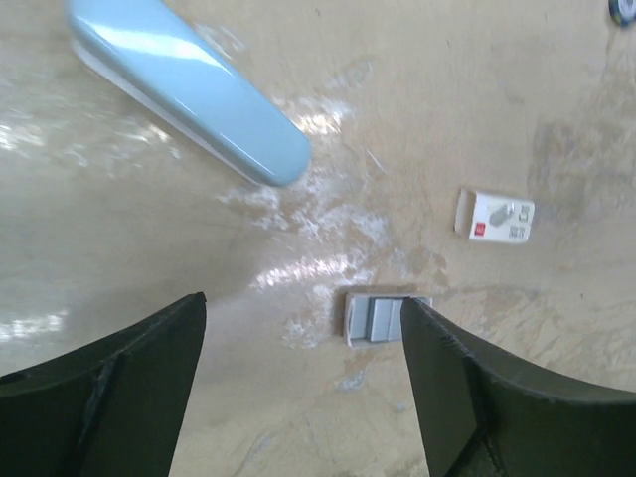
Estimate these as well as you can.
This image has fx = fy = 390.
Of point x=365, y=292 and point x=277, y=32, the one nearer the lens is point x=277, y=32.
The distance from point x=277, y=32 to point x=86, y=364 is 0.180 metres.
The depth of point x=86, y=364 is 0.081 metres.
